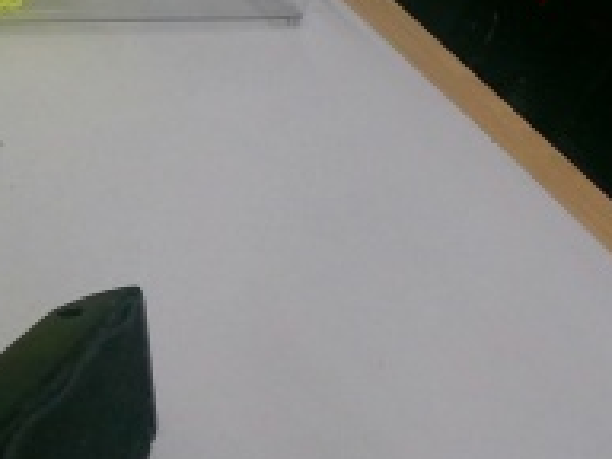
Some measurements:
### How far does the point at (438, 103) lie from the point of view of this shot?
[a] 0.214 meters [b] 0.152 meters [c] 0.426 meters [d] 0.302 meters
c

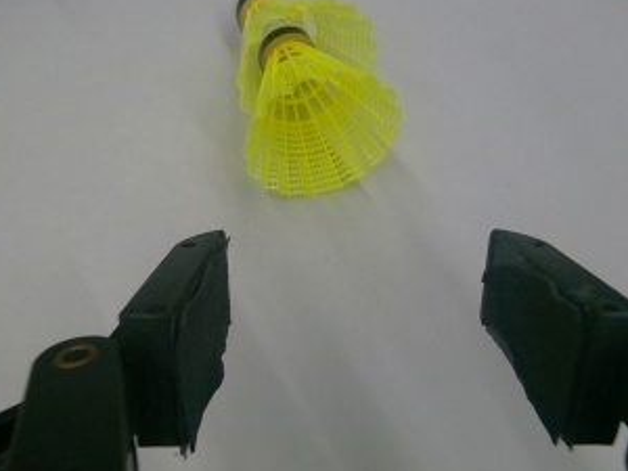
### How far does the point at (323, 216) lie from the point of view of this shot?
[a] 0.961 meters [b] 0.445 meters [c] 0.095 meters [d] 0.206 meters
d

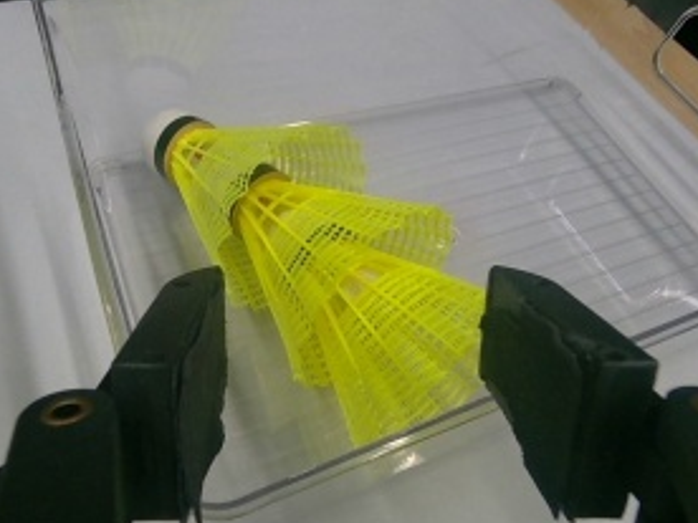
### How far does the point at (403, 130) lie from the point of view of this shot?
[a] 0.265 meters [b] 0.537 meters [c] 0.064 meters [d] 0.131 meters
a

